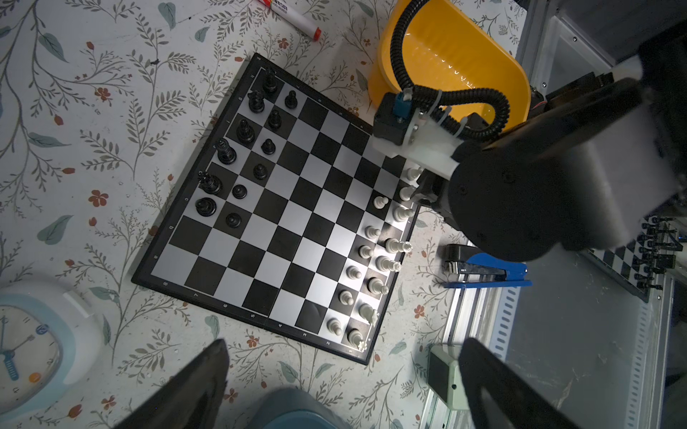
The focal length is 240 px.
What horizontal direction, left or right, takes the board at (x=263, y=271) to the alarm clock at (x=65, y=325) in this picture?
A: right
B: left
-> B
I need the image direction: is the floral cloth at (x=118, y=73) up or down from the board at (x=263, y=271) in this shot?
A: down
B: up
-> B
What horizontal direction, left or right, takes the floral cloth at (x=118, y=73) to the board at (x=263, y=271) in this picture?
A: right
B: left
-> A
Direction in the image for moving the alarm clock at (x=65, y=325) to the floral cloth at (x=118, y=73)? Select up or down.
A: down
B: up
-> B
